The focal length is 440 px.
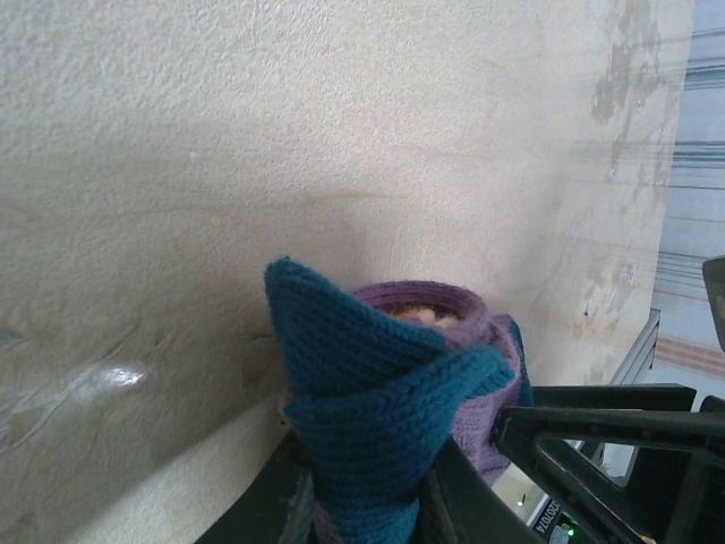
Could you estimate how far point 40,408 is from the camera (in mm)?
72

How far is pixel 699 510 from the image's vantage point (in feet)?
0.435

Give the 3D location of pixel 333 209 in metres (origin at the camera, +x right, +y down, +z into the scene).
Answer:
(-0.006, -0.015, 0.110)

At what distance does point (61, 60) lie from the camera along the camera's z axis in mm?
65

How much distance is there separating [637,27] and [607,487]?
251 millimetres

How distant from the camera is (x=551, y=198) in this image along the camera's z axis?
209 millimetres

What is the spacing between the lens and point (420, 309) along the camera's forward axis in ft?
0.326

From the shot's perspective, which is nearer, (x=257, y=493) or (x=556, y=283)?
(x=257, y=493)

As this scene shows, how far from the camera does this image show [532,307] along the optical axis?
218 millimetres

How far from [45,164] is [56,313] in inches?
0.93

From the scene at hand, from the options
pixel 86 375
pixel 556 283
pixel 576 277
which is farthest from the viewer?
pixel 576 277

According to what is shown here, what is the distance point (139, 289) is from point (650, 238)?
433mm

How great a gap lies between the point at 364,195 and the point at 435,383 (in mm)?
64

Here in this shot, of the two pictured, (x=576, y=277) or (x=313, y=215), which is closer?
(x=313, y=215)

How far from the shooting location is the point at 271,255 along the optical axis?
0.326 ft

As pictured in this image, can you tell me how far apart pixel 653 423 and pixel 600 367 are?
0.786ft

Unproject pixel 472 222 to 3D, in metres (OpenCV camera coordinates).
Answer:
(0.042, -0.017, 0.160)

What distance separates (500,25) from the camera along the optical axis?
14.9 centimetres

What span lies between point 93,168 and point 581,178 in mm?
233

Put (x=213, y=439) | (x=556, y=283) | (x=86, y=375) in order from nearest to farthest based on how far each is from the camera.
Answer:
(x=86, y=375) → (x=213, y=439) → (x=556, y=283)

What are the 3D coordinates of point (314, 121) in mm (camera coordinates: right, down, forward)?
(-10, -34, 101)

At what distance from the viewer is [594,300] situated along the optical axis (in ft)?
0.969
